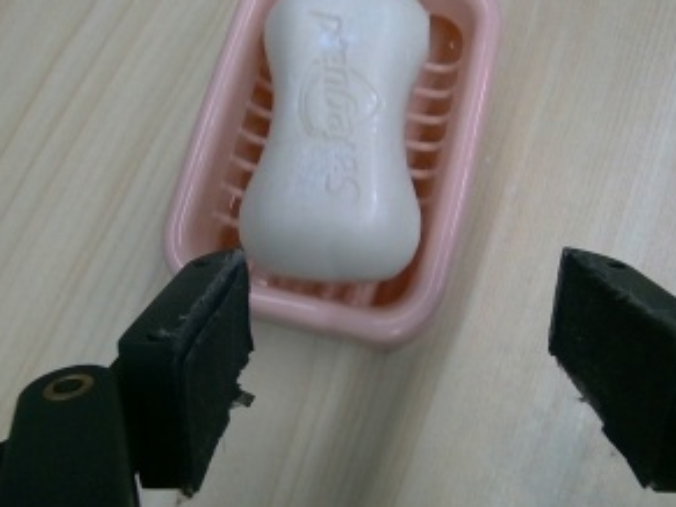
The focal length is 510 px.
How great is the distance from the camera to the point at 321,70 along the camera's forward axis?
0.140 meters

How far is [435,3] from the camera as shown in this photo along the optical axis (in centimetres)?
16.7

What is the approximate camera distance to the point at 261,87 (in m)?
0.170

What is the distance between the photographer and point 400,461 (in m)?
0.161

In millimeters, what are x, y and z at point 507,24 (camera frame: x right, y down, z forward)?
(65, -88, 190)

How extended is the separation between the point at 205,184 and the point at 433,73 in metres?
0.081

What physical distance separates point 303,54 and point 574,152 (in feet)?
0.340

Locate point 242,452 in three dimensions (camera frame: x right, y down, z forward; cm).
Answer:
(-3.1, 6.5, 16.6)

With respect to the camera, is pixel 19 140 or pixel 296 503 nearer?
pixel 296 503

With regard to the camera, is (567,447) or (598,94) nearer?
(567,447)

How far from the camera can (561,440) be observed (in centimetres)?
15.8

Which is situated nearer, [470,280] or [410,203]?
[410,203]

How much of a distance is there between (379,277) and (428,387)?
49mm

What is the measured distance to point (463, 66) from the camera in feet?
0.525

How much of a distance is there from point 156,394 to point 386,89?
0.338ft

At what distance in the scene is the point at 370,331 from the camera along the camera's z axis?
0.138m

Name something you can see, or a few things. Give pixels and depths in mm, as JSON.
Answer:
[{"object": "white moulded soap bar", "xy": [331, 136], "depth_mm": 136}, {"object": "pink ribbed plastic soap dish", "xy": [444, 203], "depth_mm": 145}]

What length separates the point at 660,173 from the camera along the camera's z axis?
17.3cm
